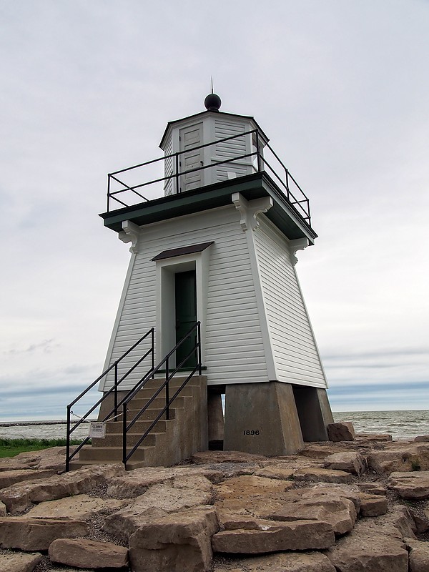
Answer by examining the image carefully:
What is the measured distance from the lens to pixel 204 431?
9.62 metres

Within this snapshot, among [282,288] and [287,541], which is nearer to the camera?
[287,541]

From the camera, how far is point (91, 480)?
6023mm

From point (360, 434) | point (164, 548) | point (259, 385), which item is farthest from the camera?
point (360, 434)

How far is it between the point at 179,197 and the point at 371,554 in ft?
27.4

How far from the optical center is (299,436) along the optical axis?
9945 mm

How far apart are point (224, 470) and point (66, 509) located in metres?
2.10

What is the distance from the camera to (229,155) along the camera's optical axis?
40.4ft

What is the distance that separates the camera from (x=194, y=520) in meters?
4.11

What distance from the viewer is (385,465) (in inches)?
267

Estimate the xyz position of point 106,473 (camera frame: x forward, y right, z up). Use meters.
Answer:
(6.25, -1.32, -2.29)

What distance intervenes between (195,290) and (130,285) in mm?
1556

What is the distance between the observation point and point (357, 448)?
957cm

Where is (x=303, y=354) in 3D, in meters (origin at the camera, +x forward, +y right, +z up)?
(12.01, 2.09, -1.62)

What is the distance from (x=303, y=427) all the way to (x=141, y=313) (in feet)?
15.6

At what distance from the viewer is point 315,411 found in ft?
40.5

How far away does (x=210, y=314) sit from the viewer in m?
10.6

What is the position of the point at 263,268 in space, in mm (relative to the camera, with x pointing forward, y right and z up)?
(10797, 1035, 370)

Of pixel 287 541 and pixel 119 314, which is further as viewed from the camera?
pixel 119 314

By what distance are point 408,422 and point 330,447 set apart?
3210 cm

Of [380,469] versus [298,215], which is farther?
[298,215]

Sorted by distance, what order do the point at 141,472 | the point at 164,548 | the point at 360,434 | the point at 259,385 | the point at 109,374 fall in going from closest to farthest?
1. the point at 164,548
2. the point at 141,472
3. the point at 259,385
4. the point at 109,374
5. the point at 360,434

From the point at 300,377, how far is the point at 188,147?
619cm
